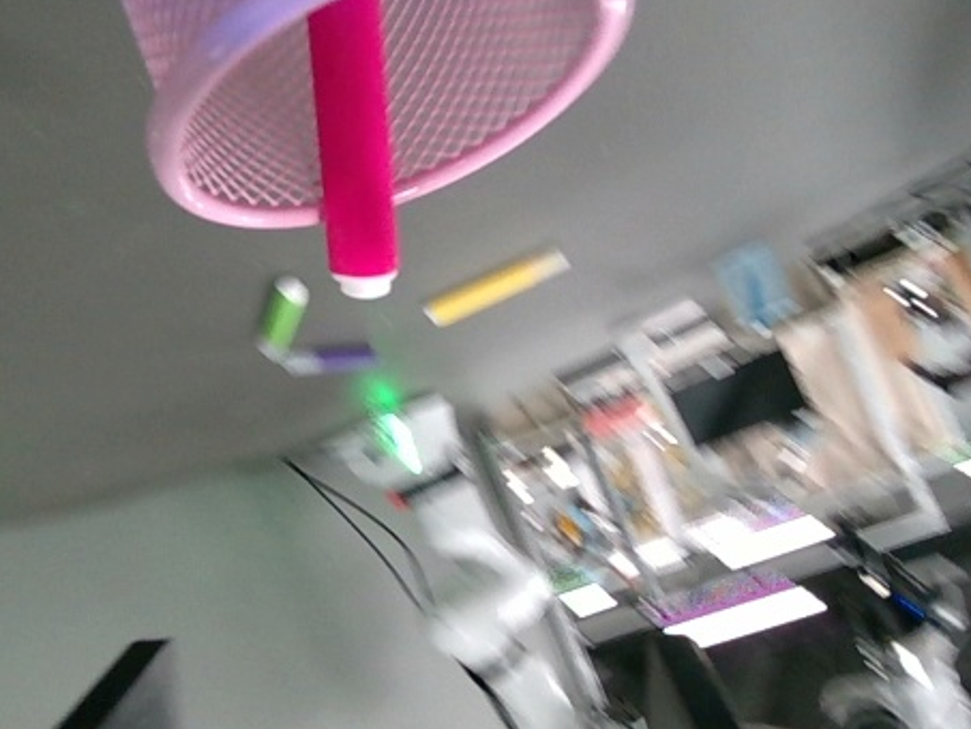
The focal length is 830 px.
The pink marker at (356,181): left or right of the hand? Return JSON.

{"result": "left"}

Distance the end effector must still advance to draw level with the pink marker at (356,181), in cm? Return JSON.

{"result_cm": 1.5}

